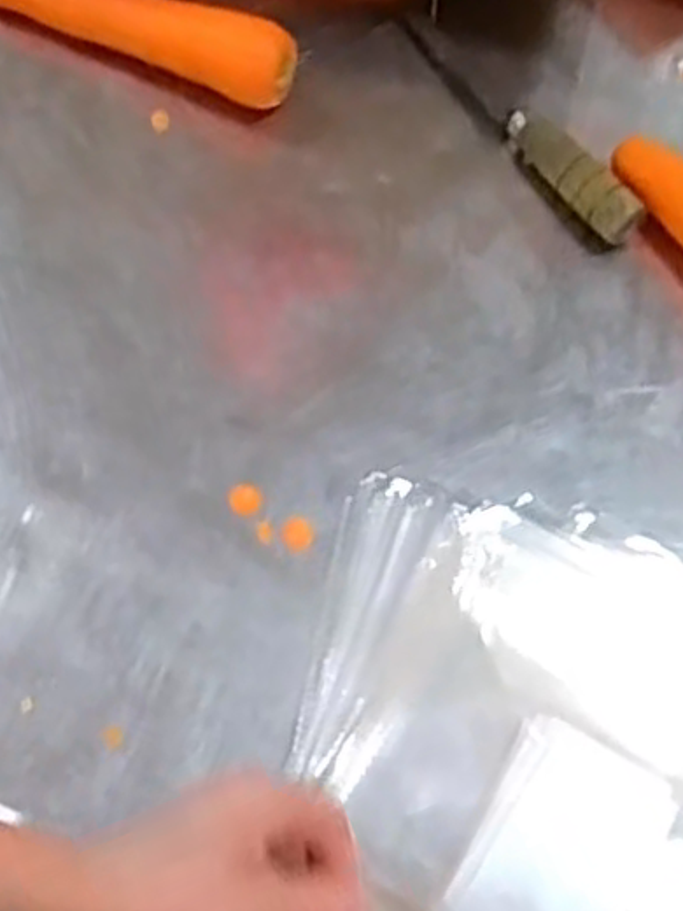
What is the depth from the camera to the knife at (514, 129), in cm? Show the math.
Edge pixels: (412, 16), (624, 246)
Physical size parallel to the image plane ~ 18.0 cm
Size in pixels = sqrt((624 - 412)**2 + (246 - 16)**2) = 313 px
Focal length ~ 1110 px
Depth = focal length * physical size / size in pixels = 1110 * 18.0 / 313 = 63.8 cm
